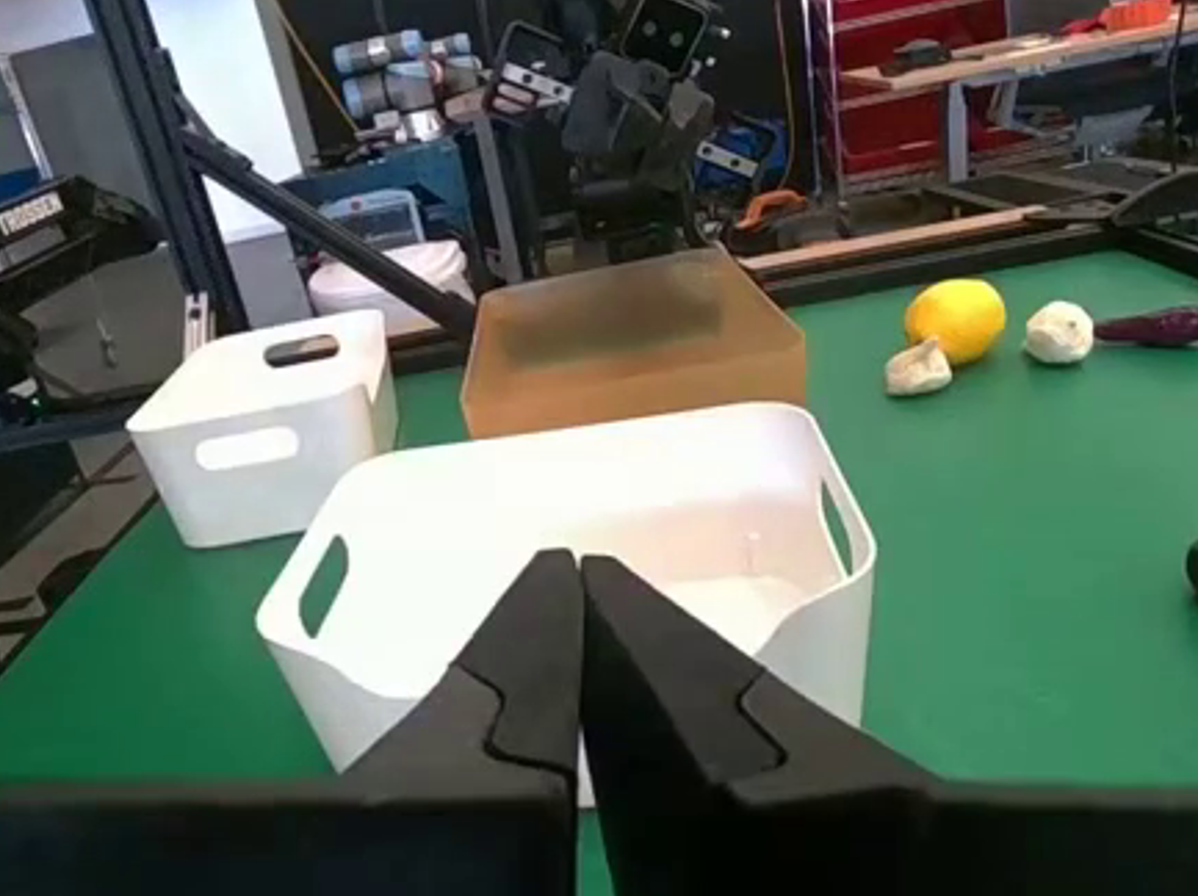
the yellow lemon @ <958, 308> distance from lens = 54 centimetres
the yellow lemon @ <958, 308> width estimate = 5 centimetres
